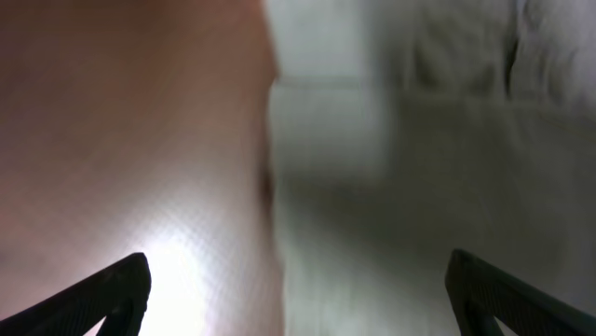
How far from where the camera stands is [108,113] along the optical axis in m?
0.17

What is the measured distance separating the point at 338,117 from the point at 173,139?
0.314ft

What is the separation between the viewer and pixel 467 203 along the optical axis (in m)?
0.18

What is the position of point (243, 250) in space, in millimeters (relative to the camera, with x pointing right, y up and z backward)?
(-30, -48, -173)

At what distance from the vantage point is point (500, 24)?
0.18 meters

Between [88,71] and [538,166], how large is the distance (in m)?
0.27

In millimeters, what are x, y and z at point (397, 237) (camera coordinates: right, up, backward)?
(60, -41, -177)

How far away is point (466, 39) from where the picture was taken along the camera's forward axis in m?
0.18

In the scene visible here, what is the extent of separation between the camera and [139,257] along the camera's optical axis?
91 millimetres

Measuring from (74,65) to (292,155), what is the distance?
5.32 inches

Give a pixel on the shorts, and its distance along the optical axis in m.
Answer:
(419, 159), 0.178 m

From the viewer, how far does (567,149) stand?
182 millimetres

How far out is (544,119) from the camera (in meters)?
0.18

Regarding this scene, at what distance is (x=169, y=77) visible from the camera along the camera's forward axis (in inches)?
6.81

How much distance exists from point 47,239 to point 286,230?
13.5 cm
